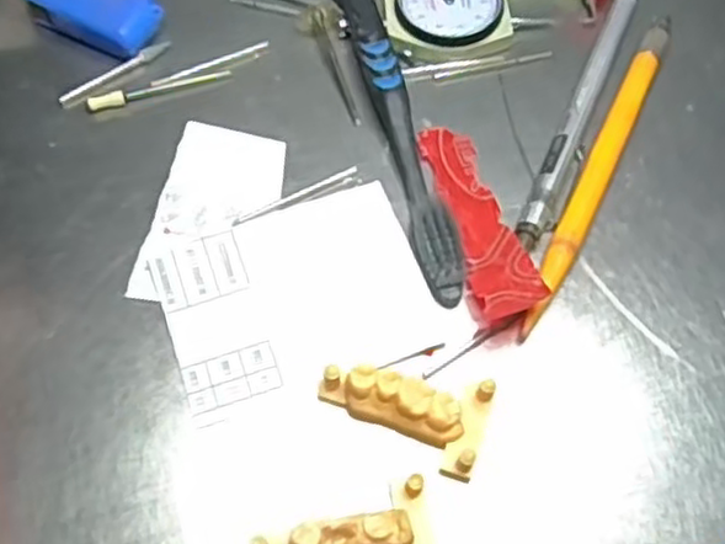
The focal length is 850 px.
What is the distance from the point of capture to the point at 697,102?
287mm

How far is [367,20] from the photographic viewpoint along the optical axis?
29.0cm

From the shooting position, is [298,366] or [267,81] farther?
[267,81]

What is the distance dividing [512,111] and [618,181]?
4.3cm

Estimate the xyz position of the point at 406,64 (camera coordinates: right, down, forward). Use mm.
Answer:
(15, -71, 290)

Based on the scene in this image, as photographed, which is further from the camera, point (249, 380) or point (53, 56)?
point (53, 56)

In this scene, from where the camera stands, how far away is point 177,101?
0.937ft

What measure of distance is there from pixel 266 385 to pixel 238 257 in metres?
0.041

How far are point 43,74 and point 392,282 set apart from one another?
14.4 cm

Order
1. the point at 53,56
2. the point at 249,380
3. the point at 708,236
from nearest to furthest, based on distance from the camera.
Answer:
the point at 249,380
the point at 708,236
the point at 53,56

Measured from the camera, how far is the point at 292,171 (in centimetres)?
27.2

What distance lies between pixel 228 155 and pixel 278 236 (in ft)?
0.109

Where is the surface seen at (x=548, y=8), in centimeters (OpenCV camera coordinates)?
(6.7, -9.6, 30.7)

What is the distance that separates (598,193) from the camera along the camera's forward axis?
0.263m

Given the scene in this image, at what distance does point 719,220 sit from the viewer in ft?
0.880

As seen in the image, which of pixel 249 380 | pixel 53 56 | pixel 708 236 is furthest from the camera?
pixel 53 56

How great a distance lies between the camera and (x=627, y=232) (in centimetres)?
26.5

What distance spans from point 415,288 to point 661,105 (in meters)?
0.109

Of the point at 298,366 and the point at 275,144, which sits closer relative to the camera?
the point at 298,366

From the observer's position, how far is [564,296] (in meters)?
0.254

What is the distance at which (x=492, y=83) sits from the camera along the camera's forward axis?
290 millimetres

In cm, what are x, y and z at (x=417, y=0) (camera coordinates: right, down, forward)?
(1.9, -9.4, 29.4)

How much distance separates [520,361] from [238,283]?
8.6cm
